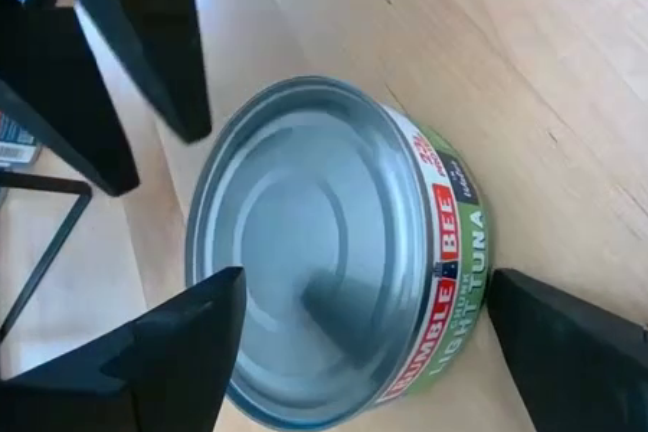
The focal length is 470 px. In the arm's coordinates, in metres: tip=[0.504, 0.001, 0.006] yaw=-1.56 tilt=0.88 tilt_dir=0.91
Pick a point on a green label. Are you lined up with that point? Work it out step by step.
Green label: at (468, 265)
Spot straight below the gripper: (374, 285)
Error right in the picture ≈ 0.023 m
Error up in the picture ≈ 0.005 m
Picture right, in the arm's axes = (cos(yaw), sin(yaw)) = (cos(-1.56), sin(-1.56)) = (0.011, -1.000)
Picture up, in the arm's axes = (-sin(yaw), cos(yaw)) = (1.000, 0.011)
Move = error right × picture right + error up × picture up = 0.023 × (0.011, -1.000) + 0.005 × (1.000, 0.011) = (0.005, -0.023) m
New position = tip + move = (0.504, 0.001) + (0.005, -0.023) = (0.509, -0.022) m
Length of the move = √(0.005² + (-0.023)²) = 0.024 m
Lined up (within 0.02 m)? 0.024 ≥ 0.02, so no
